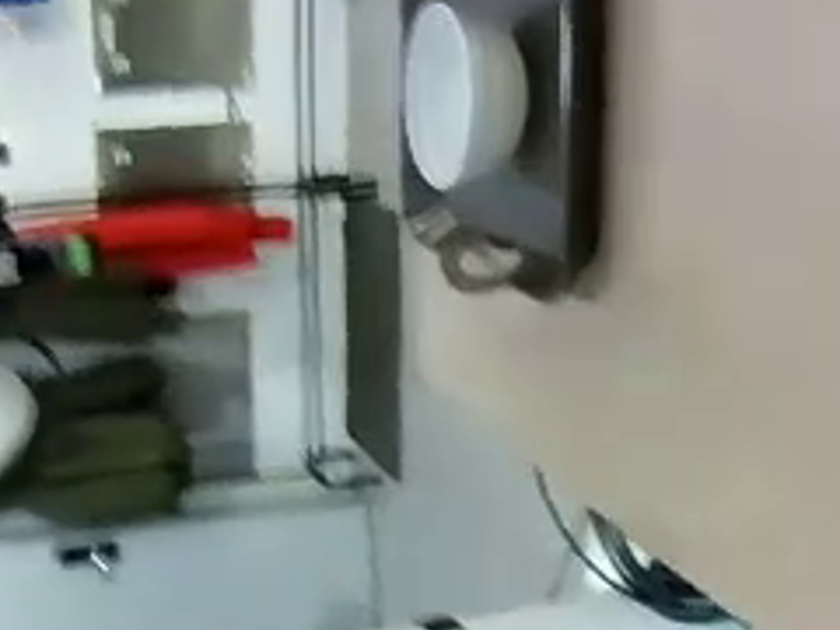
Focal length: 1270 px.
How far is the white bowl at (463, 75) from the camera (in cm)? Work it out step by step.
Physical size ~ 8.9 cm
Edge pixels: (465, 19), (465, 176)
Size in pixels = 176 - 19 = 157 px
Depth = focal length * physical size / size in pixels = 1270 * 8.9 / 157 = 72.0 cm
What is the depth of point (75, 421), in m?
3.826
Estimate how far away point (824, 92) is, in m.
0.478
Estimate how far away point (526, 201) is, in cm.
71.4
